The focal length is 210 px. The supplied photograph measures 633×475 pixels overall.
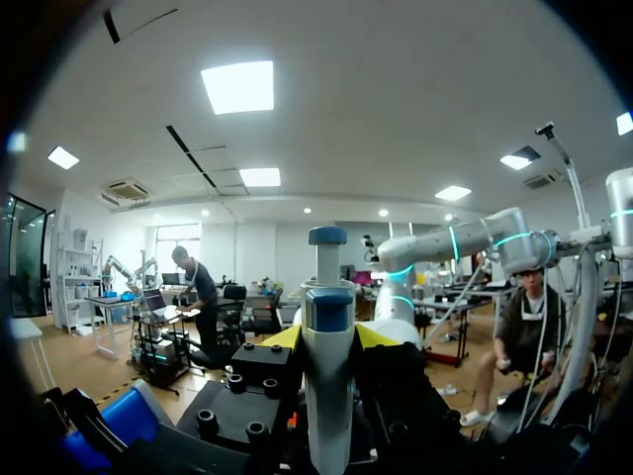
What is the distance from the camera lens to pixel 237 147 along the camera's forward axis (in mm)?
2180

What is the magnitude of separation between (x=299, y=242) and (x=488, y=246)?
5.027 m

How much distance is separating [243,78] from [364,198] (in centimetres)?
332.4

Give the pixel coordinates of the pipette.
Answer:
(328, 405)

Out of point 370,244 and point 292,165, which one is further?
point 292,165

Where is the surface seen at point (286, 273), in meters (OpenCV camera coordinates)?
(-1.001, 0.647, 5.152)

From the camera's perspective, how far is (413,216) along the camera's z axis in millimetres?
5323

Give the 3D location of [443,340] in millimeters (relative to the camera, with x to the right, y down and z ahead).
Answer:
(1836, 1463, 2697)

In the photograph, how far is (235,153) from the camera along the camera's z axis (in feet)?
7.560

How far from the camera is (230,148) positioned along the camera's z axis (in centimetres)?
217.2

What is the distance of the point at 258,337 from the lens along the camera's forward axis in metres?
3.014

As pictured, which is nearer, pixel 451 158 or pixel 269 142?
pixel 269 142

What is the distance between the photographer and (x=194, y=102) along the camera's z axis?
1263 millimetres

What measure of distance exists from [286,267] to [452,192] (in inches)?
167.22

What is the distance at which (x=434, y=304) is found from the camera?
2173mm

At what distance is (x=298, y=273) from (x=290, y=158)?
320.4 centimetres

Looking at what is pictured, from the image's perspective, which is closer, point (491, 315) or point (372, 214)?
point (491, 315)

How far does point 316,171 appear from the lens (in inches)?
120.35
